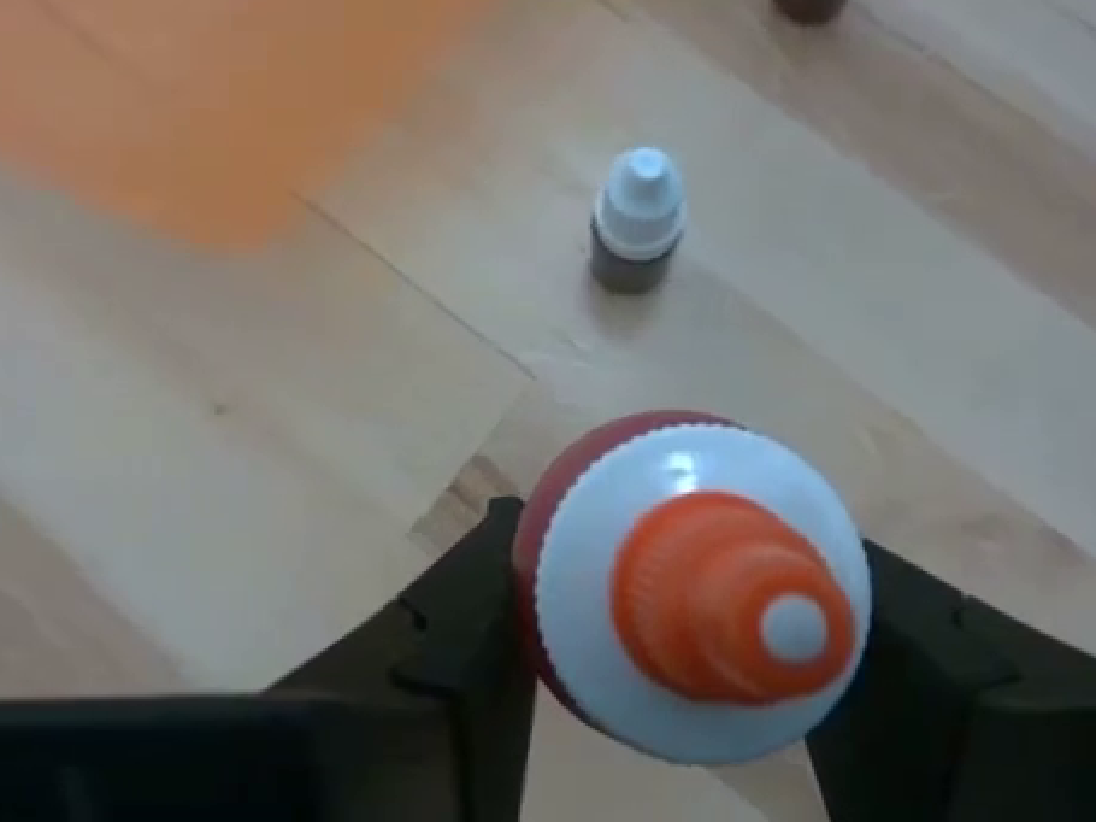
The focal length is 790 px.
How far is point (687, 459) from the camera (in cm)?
7.2
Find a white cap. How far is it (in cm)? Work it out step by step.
Position in the image: (637, 215)
Endpoints: (598, 203), (682, 203)
Apparent size = 682 - 598 = 84 px
True size ~ 1.5 cm
Distance = focal length * true size / apparent size = 790 * 1.5 / 84 = 14.1 cm
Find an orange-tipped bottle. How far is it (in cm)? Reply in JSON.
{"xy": [690, 553], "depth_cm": 6.4}
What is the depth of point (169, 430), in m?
0.175
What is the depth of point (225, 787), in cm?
3.6
